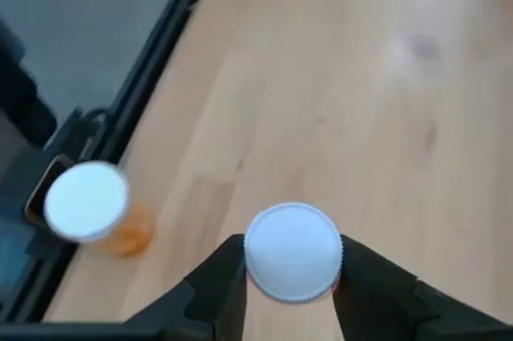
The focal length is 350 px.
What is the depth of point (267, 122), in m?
0.29
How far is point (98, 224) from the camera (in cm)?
18.7
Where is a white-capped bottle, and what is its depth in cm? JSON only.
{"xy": [293, 249], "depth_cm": 9.2}
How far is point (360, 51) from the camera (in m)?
0.32
